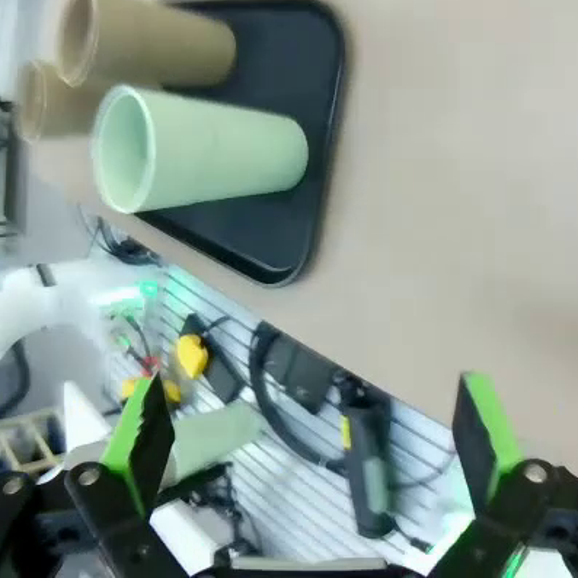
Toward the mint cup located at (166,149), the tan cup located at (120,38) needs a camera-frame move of 63 mm right, 109 mm down and 67 mm back.
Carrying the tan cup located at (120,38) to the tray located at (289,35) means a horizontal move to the right in the frame.
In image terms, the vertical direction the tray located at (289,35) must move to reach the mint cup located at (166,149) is down.
